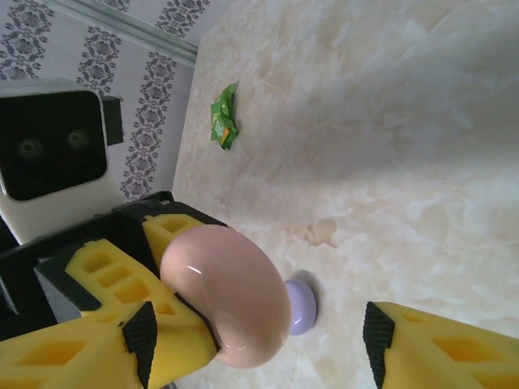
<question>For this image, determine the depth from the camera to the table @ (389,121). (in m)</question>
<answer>0.256 m</answer>
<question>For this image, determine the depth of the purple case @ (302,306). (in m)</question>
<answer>0.276 m</answer>
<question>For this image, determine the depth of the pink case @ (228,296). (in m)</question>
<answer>0.091 m</answer>
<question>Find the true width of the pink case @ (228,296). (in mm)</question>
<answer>26 mm</answer>
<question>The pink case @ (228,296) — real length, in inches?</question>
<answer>1.8 in</answer>
